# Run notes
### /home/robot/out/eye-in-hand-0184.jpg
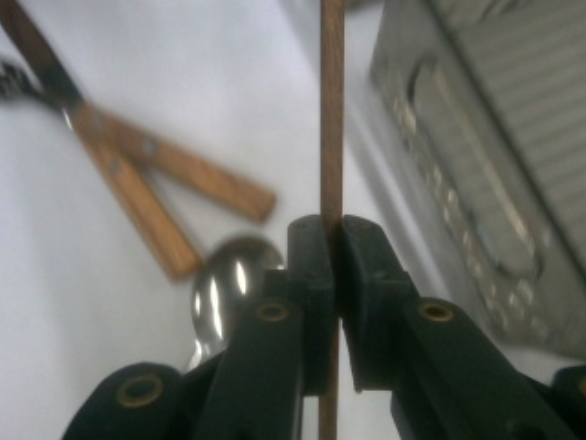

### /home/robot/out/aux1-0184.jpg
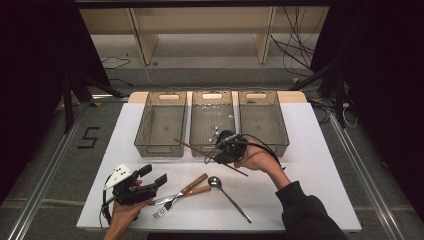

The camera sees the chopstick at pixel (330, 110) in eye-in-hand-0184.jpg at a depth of nine centimetres.
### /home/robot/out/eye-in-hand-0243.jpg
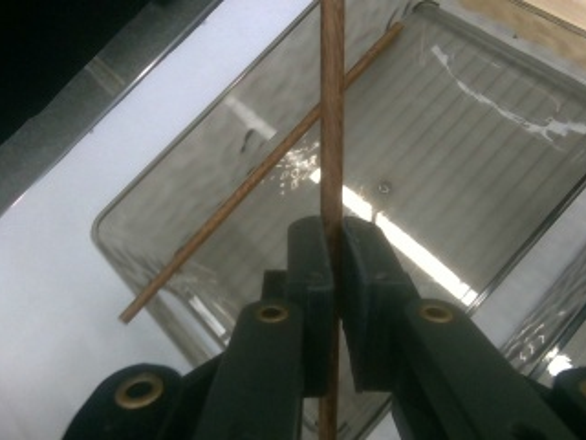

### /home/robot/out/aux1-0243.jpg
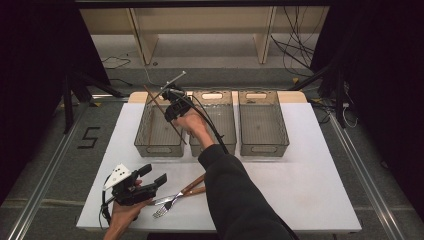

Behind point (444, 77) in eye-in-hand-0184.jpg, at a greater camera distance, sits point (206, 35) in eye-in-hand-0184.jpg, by eight centimetres.
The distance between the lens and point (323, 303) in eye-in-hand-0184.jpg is seven centimetres.
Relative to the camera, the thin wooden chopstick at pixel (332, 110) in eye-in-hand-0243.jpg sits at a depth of nine centimetres.
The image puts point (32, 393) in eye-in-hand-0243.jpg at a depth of twenty-six centimetres.
